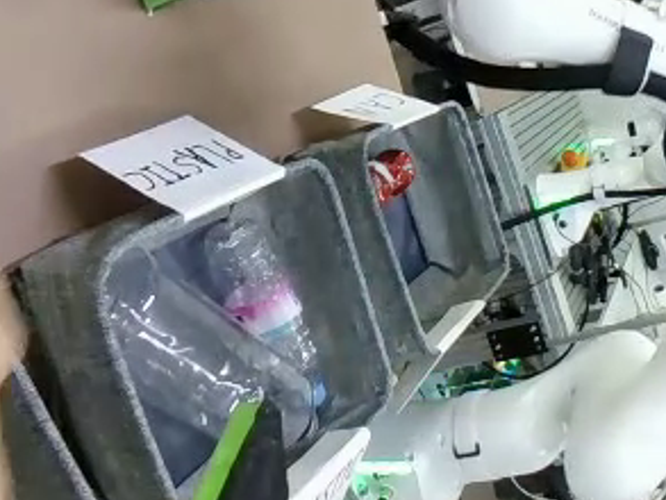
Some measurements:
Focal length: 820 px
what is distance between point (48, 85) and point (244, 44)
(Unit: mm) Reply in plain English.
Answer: The direct distance between point (48, 85) and point (244, 44) works out to 264 millimetres.
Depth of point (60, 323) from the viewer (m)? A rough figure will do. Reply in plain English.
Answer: Relative to the camera, point (60, 323) sits at a depth of 0.47 metres.
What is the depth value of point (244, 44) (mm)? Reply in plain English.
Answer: The depth of point (244, 44) is 790 millimetres.
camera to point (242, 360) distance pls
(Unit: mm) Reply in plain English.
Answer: The distance between the lens and point (242, 360) is 637 millimetres.
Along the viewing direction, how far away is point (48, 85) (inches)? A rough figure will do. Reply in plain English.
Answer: Point (48, 85) has a depth from the camera of 22 inches.
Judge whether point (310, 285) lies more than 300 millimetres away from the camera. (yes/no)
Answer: yes
